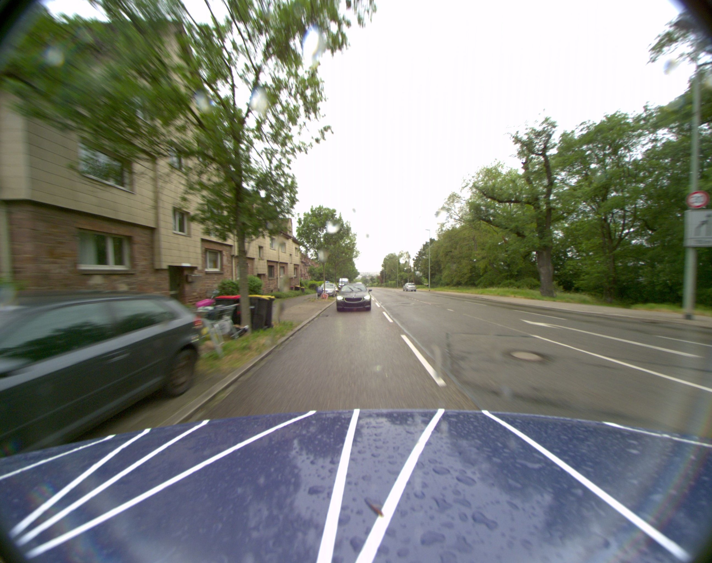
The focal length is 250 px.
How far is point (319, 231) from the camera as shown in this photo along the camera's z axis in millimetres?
22234

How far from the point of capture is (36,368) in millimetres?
2294

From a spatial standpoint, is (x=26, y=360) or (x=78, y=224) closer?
(x=26, y=360)

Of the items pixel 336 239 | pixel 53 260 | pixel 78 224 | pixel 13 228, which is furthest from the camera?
pixel 336 239

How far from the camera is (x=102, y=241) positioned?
9.74 metres

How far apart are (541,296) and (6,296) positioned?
27.6 meters

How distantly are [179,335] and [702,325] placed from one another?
14.4 metres

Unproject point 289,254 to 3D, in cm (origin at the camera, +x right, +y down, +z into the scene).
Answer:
(-784, -340, 2895)

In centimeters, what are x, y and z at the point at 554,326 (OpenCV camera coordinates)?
(643, 136, 817)

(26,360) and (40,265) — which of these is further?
(40,265)

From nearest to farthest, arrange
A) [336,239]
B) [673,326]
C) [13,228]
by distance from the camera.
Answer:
[13,228] → [673,326] → [336,239]

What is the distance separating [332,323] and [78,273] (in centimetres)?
795

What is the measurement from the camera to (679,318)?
9.48 meters

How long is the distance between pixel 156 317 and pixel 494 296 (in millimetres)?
24204

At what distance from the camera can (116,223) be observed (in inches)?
321

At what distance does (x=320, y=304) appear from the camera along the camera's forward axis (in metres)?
18.6

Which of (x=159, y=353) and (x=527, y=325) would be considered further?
(x=527, y=325)

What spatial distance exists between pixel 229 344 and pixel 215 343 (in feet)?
2.21

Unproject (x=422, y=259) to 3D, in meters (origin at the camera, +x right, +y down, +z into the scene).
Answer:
(18.89, -7.18, 72.02)

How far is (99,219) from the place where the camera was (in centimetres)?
759

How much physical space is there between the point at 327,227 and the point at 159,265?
1284 cm

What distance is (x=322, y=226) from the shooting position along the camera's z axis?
20608mm

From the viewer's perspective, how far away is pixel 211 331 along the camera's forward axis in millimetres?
5551
